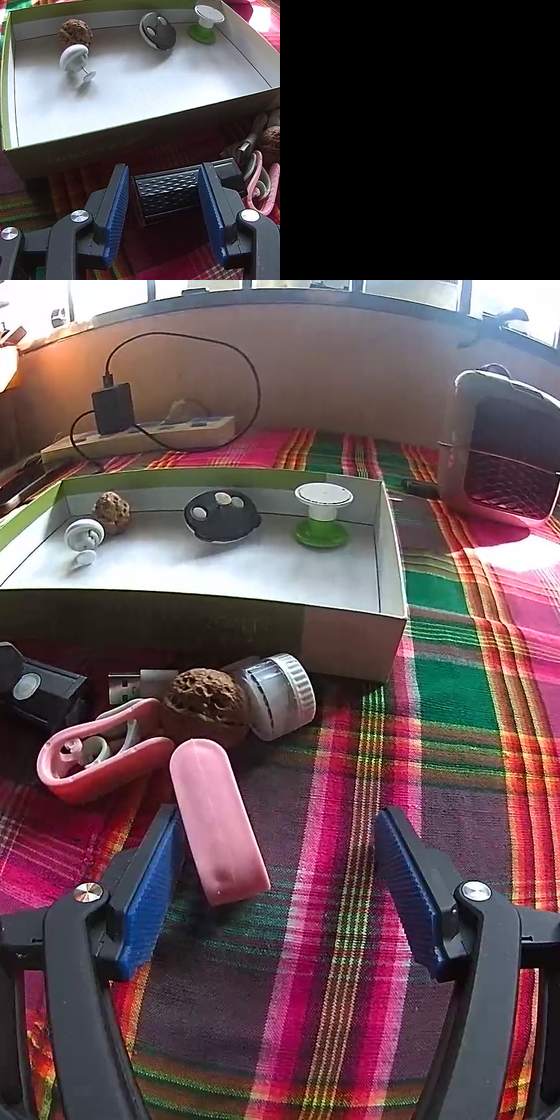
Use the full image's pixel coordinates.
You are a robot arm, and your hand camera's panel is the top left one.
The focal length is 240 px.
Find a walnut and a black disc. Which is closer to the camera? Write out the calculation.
Walnut: pixel (75, 32), depth: about 18.1 cm
Black disc: pixel (158, 32), depth: about 22.0 cm
Comparison: 18.1 < 22.0
Closer: walnut
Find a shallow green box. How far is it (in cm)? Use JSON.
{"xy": [101, 152], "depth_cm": 13.3}
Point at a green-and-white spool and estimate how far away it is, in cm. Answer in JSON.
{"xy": [204, 24], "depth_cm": 24.6}
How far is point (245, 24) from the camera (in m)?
0.247
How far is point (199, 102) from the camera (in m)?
0.198
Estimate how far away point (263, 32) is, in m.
0.328
